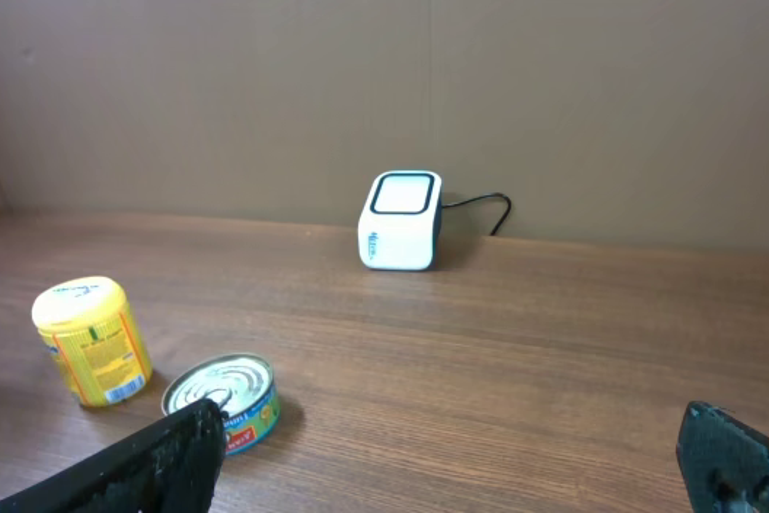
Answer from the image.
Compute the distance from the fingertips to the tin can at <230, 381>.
~11.8 in
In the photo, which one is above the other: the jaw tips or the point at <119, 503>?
the jaw tips
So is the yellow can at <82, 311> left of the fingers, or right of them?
left
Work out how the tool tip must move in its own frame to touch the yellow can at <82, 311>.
10.5 in to the left / 4.3 in down / 8.4 in forward
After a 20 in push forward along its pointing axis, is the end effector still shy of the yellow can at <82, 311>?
no
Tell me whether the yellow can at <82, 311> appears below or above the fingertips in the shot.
above
